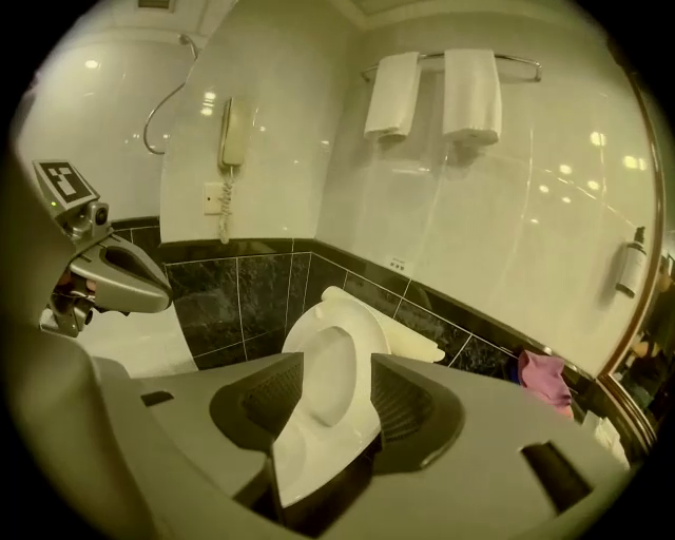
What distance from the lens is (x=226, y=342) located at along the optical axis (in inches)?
22.56

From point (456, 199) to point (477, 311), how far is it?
302mm

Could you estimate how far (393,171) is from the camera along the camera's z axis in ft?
1.430

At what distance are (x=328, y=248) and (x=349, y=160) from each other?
363 mm

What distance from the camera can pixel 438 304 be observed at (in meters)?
0.412

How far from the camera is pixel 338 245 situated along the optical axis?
634 millimetres

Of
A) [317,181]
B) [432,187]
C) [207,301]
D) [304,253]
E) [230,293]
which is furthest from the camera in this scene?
[304,253]

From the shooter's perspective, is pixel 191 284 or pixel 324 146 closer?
pixel 191 284

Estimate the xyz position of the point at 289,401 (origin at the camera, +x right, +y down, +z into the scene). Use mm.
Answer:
(-29, 74, 77)

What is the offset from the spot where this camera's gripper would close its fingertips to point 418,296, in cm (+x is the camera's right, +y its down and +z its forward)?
(24.6, 1.3, 34.4)

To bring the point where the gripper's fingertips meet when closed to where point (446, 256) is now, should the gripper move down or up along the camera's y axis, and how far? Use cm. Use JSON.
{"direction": "up", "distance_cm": 10.3}

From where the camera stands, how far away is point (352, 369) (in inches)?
14.73

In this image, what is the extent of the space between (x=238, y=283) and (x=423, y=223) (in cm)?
65.1

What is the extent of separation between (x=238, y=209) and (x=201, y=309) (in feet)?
1.221

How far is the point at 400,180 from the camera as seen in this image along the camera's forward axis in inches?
16.93

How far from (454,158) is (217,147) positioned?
2.141ft

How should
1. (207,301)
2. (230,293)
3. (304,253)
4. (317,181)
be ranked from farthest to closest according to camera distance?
(304,253) → (317,181) → (230,293) → (207,301)

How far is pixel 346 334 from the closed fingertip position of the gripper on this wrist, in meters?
0.299

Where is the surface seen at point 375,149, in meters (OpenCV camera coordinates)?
(0.127, -0.433, 0.456)

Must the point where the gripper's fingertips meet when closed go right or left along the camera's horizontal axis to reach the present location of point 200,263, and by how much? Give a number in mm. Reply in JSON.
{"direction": "left", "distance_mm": 428}

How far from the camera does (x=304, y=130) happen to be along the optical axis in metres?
0.460

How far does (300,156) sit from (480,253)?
0.659 meters

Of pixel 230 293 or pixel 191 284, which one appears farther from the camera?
pixel 230 293

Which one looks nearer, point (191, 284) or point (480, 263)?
point (480, 263)

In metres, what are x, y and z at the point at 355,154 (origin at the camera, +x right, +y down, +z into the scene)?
(0.063, -0.452, 0.511)

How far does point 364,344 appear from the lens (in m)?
0.338

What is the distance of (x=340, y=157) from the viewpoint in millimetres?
559
